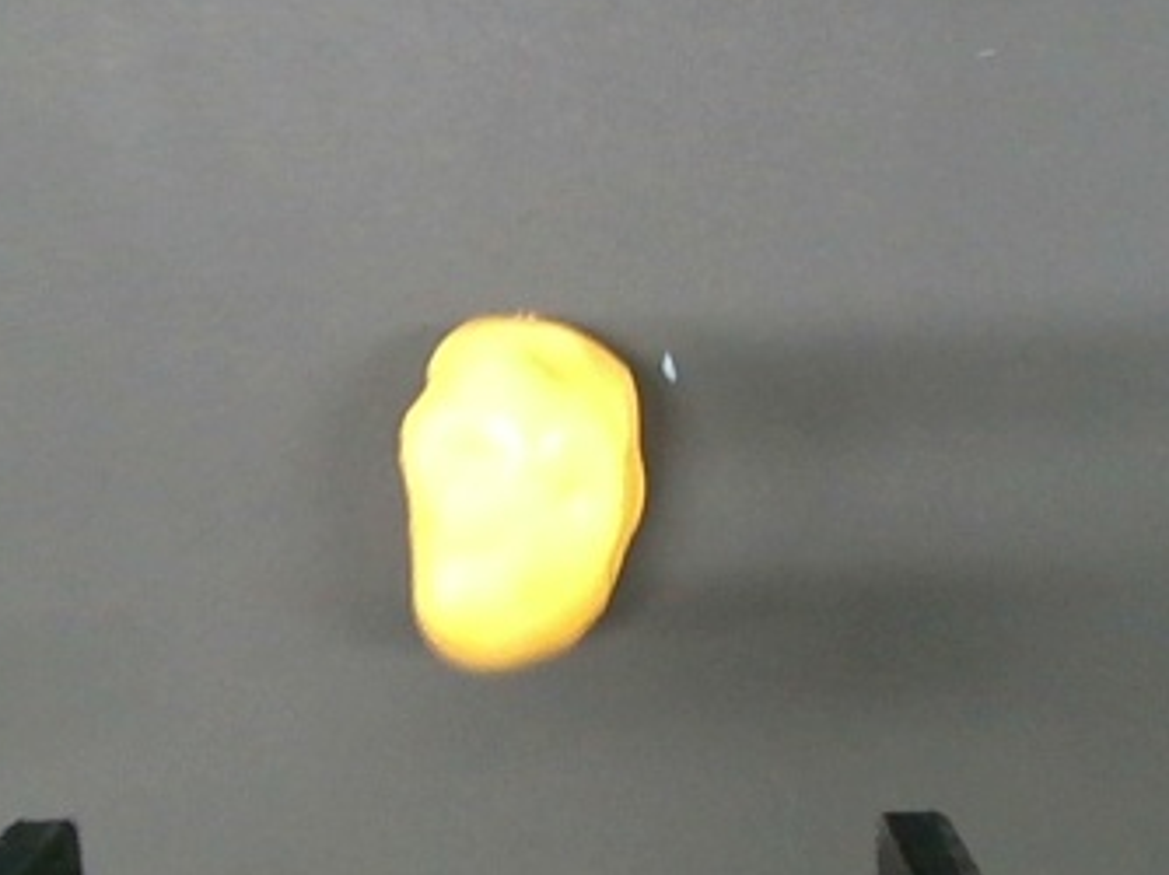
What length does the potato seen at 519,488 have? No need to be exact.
9 cm
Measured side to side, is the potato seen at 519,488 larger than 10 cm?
No
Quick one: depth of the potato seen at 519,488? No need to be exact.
33 cm
